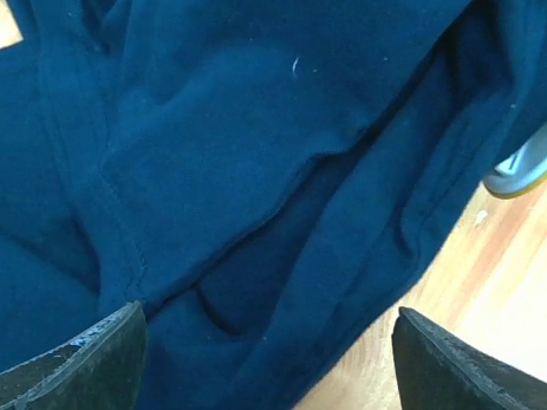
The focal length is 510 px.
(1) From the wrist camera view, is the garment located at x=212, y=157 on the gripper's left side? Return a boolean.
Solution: true
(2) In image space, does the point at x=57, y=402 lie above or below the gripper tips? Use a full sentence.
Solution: The point at x=57, y=402 appears below the gripper tips in the image.
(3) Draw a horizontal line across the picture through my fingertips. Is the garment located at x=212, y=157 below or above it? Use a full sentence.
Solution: In the picture, the garment located at x=212, y=157 is above the fingertips.
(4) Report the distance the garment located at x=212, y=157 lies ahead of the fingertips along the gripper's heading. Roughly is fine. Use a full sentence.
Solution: Projected onto the approach axis, the distance from the fingertips to the garment located at x=212, y=157 comes to 0.05 m.
